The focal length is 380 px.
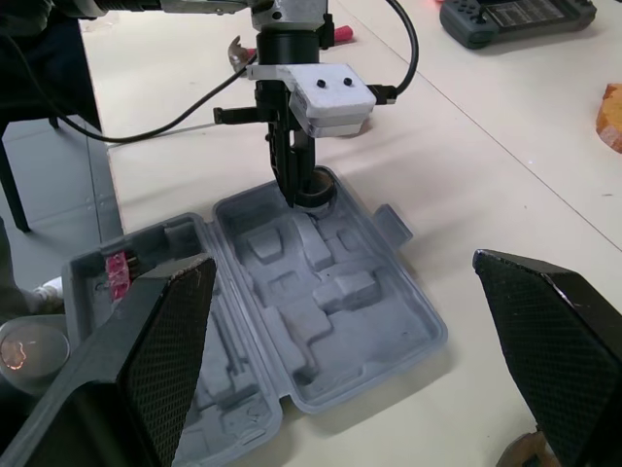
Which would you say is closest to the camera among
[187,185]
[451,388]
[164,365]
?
[164,365]

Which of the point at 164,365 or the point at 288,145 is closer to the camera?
the point at 164,365

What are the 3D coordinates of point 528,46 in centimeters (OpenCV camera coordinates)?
(29.4, -25.5, 52.0)

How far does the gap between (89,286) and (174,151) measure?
16.9 centimetres

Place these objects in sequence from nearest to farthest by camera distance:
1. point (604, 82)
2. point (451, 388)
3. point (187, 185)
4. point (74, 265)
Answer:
point (451, 388) < point (74, 265) < point (187, 185) < point (604, 82)

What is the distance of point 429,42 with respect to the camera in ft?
1.752

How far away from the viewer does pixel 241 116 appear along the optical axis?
30.3 centimetres

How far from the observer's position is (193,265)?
0.294 ft

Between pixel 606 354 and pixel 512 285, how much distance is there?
2.6 cm

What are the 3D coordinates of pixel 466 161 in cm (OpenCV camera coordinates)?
(15.6, -7.2, 39.0)

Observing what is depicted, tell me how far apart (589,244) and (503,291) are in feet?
0.999

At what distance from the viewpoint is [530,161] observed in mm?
387

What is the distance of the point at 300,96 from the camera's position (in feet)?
0.766

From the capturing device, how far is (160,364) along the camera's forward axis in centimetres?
6.7

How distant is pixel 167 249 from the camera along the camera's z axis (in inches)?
13.11

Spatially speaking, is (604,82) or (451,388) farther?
(604,82)

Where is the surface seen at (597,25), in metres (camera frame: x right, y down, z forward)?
(0.408, -0.297, 0.548)

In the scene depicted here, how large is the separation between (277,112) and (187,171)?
154 millimetres

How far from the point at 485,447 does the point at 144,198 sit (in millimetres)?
350

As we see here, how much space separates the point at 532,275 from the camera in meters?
0.077

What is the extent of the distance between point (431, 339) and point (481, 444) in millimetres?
70

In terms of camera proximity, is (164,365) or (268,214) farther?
(268,214)

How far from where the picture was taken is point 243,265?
0.317 m
